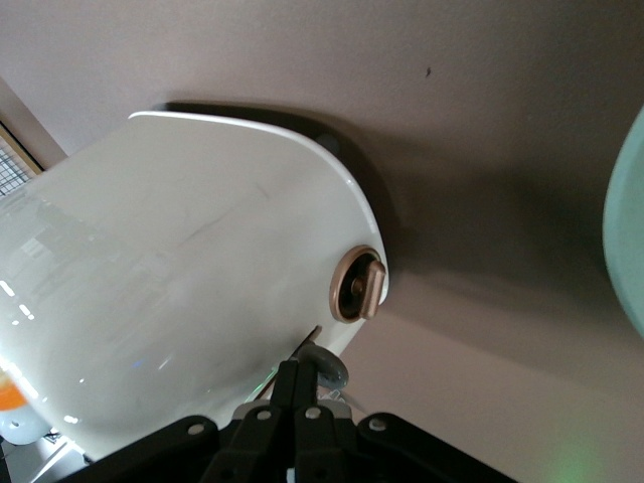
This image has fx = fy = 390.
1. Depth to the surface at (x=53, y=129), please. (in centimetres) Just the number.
51
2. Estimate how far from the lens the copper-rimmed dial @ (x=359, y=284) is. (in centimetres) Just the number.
19
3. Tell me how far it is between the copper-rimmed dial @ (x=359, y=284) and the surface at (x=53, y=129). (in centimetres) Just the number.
52
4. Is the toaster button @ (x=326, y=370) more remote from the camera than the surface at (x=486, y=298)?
No.
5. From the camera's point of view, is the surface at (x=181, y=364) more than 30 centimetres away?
No.
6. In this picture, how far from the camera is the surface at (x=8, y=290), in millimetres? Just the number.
144
